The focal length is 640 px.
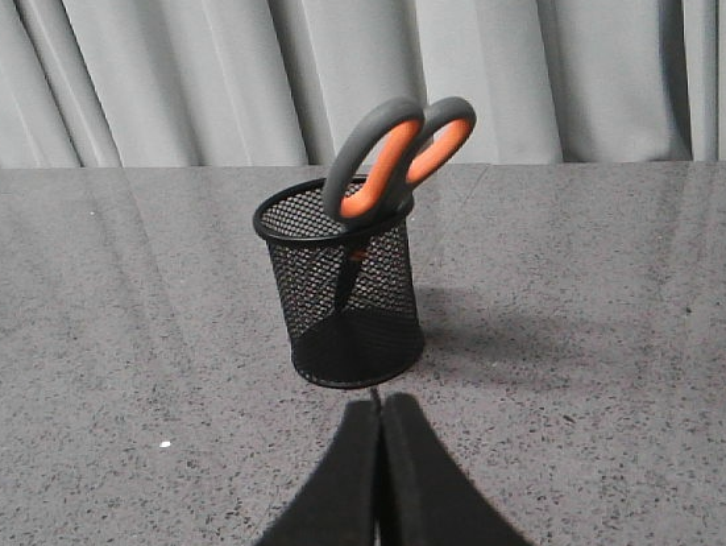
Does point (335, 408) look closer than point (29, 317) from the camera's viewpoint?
Yes

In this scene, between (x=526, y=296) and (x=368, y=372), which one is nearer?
(x=368, y=372)

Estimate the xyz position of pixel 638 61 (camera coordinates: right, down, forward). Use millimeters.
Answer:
(255, -196, 593)

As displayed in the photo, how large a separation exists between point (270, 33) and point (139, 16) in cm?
15.8

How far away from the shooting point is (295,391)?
1.224 ft

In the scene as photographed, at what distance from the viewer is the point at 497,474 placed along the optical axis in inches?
11.56

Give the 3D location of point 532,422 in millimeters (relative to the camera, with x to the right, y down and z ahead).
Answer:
(84, 74, 318)

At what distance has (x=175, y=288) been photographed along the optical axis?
516 millimetres

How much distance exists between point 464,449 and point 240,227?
1.185ft

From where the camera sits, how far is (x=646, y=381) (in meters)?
0.330

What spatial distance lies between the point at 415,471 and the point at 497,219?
467 millimetres

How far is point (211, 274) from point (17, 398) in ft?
0.543

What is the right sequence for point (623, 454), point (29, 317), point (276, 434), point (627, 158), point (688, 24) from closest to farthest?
point (623, 454) < point (276, 434) < point (29, 317) < point (688, 24) < point (627, 158)

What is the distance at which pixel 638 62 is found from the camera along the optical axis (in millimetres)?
593

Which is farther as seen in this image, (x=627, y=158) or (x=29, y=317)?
(x=627, y=158)

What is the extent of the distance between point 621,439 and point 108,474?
254mm

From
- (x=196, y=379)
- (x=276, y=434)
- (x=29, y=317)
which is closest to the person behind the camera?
(x=276, y=434)

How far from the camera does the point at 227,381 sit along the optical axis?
1.284ft

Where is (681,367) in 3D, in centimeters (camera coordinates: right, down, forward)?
(16.7, 4.9, 33.5)

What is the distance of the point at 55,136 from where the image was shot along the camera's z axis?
86.0 cm

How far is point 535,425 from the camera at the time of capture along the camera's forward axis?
0.316 metres

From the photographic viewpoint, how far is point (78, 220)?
699 millimetres

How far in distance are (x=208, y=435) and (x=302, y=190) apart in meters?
0.150
